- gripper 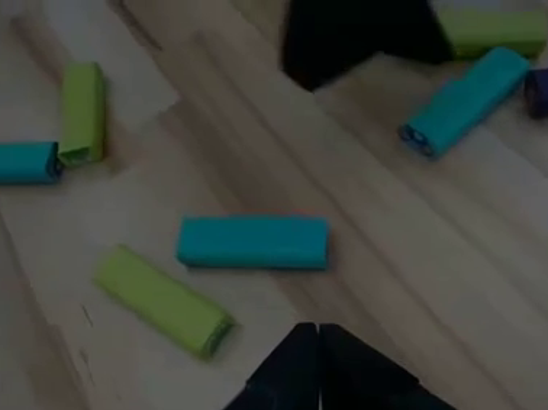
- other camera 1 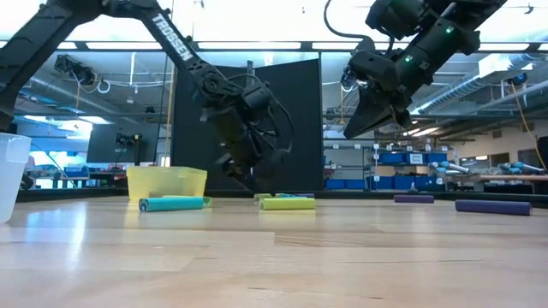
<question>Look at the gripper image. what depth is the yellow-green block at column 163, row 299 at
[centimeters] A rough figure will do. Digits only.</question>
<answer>23</answer>
